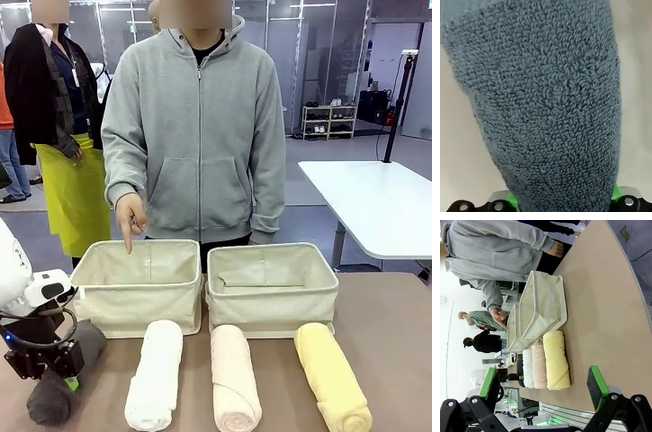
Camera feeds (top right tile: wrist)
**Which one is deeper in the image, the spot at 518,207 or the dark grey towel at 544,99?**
the spot at 518,207

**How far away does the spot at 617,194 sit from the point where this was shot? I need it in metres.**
0.111 metres

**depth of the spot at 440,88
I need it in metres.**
0.153 metres

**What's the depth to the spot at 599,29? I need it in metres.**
0.083 metres

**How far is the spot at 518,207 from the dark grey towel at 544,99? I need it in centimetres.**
6.0 centimetres

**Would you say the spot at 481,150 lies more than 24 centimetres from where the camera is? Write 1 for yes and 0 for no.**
0

